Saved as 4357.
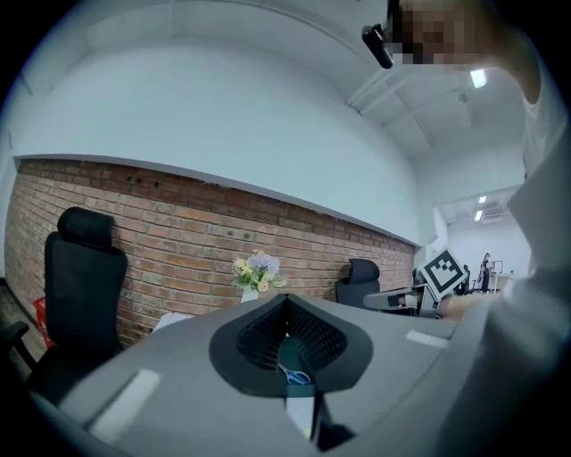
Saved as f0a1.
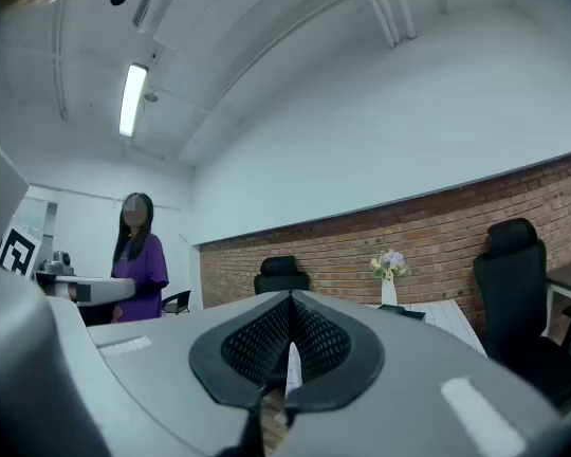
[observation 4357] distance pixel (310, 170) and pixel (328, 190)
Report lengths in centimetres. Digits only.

16.6

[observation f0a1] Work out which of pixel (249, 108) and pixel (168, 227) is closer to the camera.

pixel (249, 108)

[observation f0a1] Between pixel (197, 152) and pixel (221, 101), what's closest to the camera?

pixel (221, 101)

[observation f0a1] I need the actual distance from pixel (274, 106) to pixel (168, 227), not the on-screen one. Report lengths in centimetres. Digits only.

274.3

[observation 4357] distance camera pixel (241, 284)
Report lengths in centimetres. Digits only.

49.5

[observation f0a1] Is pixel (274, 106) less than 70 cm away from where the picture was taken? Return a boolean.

False

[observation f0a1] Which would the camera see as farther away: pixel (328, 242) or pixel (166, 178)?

pixel (166, 178)

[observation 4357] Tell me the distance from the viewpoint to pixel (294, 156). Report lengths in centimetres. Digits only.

70.2

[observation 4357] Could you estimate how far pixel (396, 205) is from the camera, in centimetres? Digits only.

119.9

